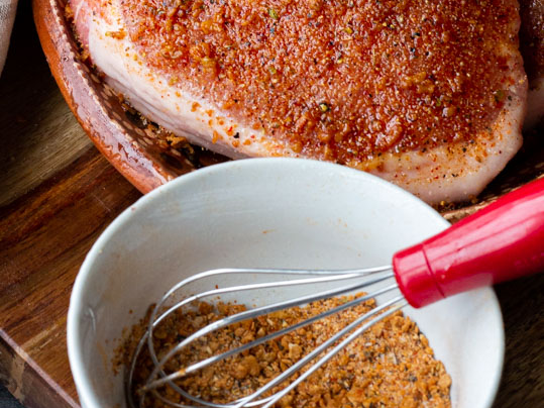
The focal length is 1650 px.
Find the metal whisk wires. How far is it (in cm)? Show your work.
Pixel: (269, 389)
Edge pixels: (128, 399), (393, 274)
Span in the image = √((393 - 128)² + (399 - 274)²) = 293 px
Physical span ≈ 9.0 cm
Distance from the camera = focal length · physical span / span in the image = 1650 · 9.0 / 293 = 50.7 cm
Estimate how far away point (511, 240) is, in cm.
47.4
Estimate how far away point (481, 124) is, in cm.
54.8
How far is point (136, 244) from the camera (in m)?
0.513
